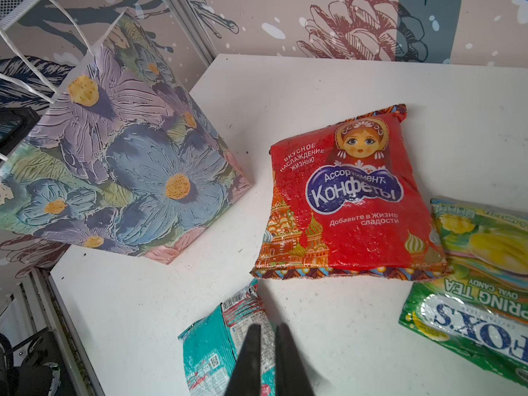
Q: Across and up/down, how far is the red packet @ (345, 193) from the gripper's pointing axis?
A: Right: 96 millimeters, down: 44 millimeters.
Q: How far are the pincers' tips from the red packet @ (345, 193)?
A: 238 millimeters.
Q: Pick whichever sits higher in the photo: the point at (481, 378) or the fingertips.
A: The fingertips.
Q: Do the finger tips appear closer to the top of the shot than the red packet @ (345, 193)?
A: No.
